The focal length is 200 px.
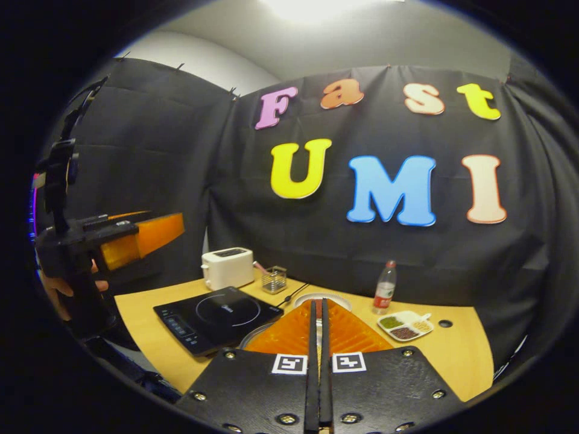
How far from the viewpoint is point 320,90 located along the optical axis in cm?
84.2

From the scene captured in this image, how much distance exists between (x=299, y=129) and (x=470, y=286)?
112.2cm

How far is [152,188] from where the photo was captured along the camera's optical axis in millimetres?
1102

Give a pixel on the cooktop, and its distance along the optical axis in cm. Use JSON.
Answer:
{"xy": [218, 315], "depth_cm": 45.5}

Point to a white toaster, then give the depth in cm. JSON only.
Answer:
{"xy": [227, 266], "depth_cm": 69.9}

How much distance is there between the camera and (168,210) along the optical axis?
46.51 inches

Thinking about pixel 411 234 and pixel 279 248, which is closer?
pixel 411 234

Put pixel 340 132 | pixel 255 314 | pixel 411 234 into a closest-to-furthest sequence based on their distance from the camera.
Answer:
1. pixel 255 314
2. pixel 411 234
3. pixel 340 132

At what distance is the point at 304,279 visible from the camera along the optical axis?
34.16 inches

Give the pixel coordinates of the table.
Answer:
[458, 355]

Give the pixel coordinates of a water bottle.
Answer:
(384,286)

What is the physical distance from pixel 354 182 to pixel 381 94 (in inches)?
21.09

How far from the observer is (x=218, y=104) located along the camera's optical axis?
3.757ft

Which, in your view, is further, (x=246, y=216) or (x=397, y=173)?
(x=246, y=216)

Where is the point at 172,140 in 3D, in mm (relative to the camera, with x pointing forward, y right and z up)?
(1100, -863, 619)

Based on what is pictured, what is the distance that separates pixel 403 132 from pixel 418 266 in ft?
2.012

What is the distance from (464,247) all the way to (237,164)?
1.213 m

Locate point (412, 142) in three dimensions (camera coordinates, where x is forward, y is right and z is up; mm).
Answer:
(601, 474, 345)

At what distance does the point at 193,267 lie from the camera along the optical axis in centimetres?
118.5

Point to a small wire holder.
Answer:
[274,279]

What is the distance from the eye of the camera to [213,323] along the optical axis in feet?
1.356

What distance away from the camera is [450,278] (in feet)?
1.588
